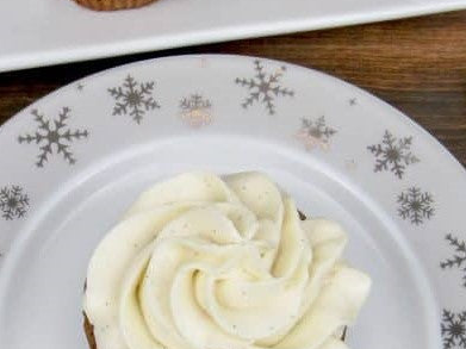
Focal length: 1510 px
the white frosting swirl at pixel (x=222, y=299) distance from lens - 409 millimeters
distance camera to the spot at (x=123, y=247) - 420 millimeters
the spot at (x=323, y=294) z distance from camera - 409 millimeters
